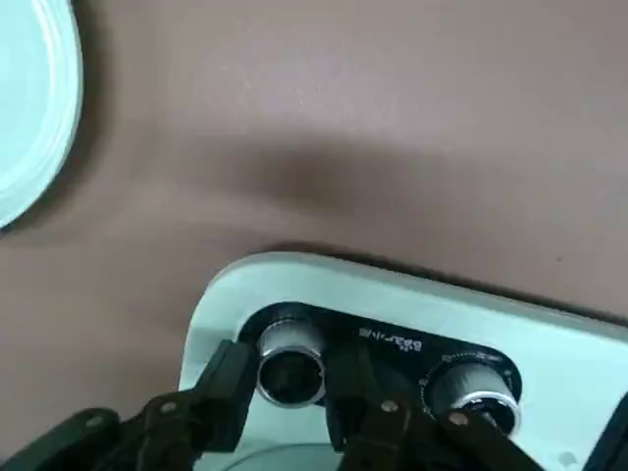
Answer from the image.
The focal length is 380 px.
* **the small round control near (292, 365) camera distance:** 14.5 centimeters.
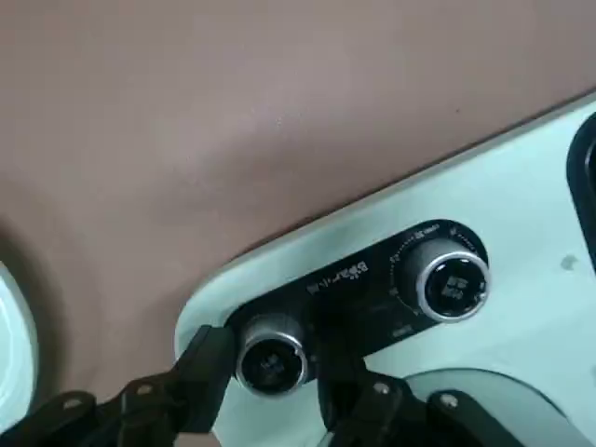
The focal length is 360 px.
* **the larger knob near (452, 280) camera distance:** 14.2 centimeters.
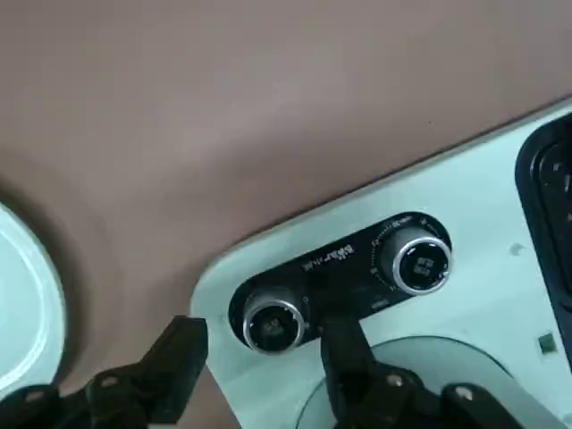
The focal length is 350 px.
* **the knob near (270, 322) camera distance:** 16.9 centimeters.
